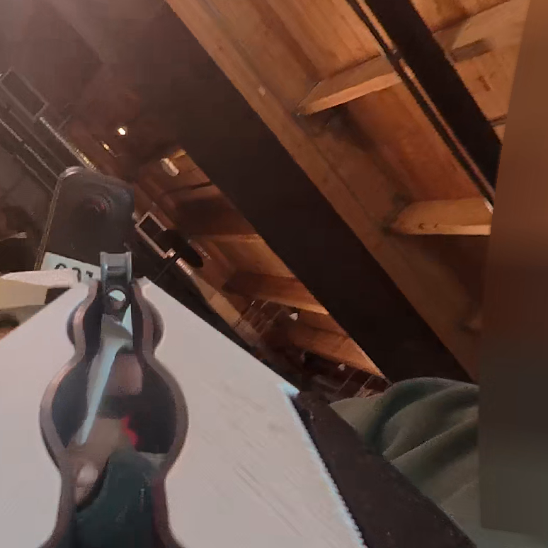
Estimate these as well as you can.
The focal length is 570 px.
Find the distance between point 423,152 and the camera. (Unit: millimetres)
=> 4556 millimetres
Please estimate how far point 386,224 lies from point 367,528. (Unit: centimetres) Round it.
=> 513 centimetres
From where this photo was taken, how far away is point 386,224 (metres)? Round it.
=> 5.13 metres
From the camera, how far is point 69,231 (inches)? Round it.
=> 12 inches
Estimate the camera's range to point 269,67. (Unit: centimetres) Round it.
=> 454 centimetres
